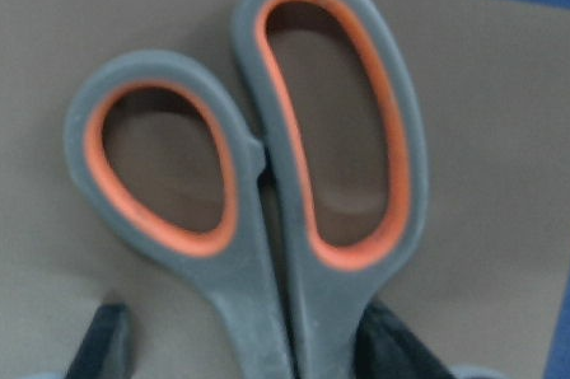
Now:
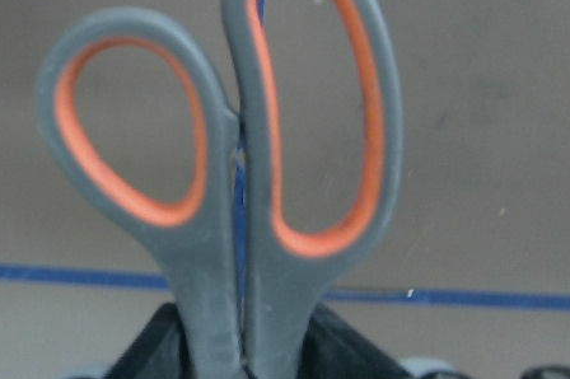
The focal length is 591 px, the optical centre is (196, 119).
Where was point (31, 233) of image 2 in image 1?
out of view
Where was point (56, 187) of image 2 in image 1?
out of view
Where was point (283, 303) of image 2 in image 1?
moved
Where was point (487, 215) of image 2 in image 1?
out of view
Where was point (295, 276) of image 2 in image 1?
moved
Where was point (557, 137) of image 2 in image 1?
out of view
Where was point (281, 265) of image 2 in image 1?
moved
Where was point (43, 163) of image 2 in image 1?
out of view
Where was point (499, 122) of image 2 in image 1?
out of view
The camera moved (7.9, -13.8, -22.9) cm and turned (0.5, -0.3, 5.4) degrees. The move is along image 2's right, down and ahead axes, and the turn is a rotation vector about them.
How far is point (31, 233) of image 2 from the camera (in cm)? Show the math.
Same point in image 1: out of view, so can't triangulate
Depth ≈ 36.1 cm
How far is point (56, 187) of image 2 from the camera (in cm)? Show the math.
Same point in image 1: out of view, so can't triangulate
Depth ≈ 35.7 cm
